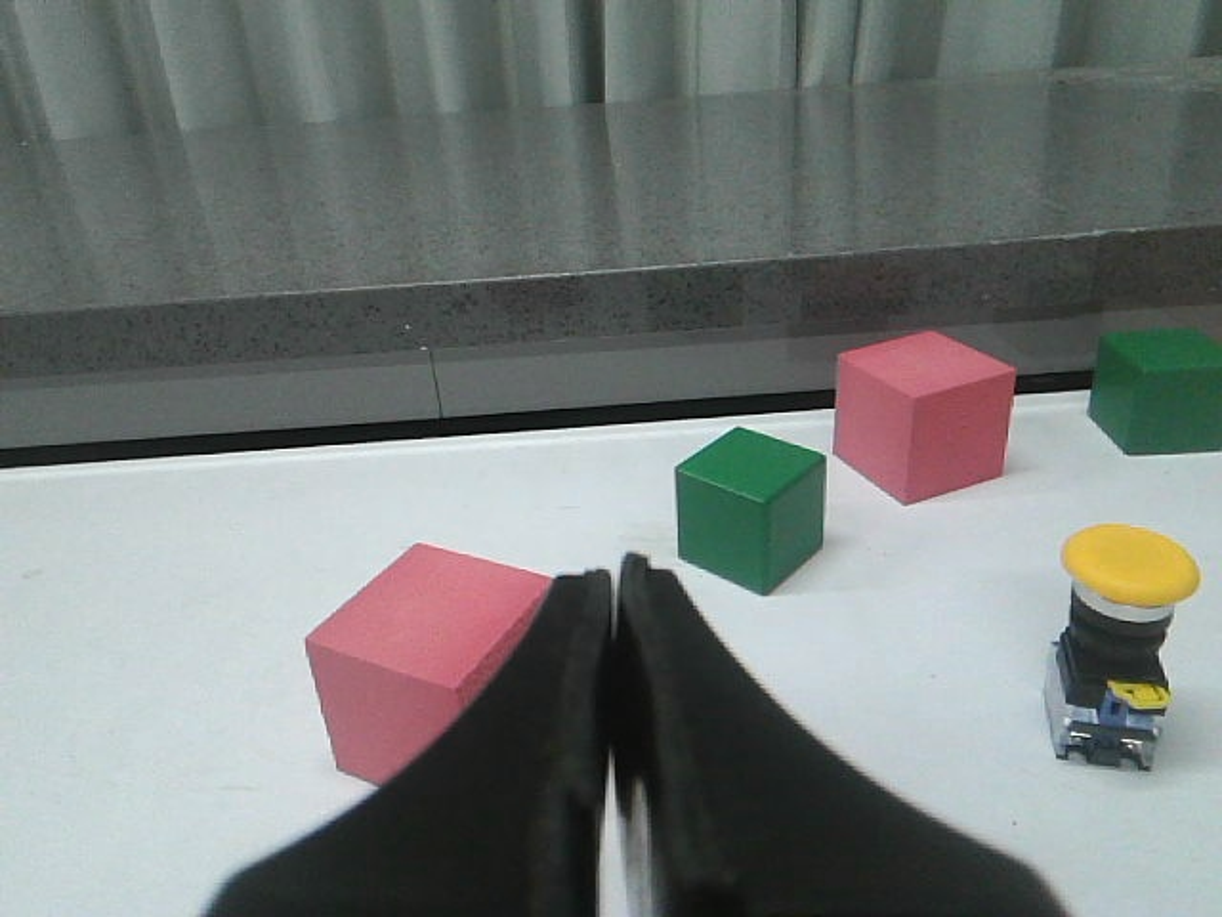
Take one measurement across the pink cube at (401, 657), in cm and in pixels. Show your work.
Physical size: about 8.0 cm
Opposite edges: (326, 733), (498, 561)
Size in the image = sqrt((498 - 326)^2 + (733 - 561)^2) = 243 px
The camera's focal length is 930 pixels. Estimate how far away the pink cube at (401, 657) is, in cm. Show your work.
Depth = focal length * physical size / size in the image = 930 * 8.0 / 243 = 30.6 cm
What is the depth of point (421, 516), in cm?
47.4
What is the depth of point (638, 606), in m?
0.11
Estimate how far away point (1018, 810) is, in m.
0.30
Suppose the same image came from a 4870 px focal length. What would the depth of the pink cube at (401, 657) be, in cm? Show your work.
Depth = focal length * physical size / size in the image = 4870 * 8.0 / 243 = 160.3 cm
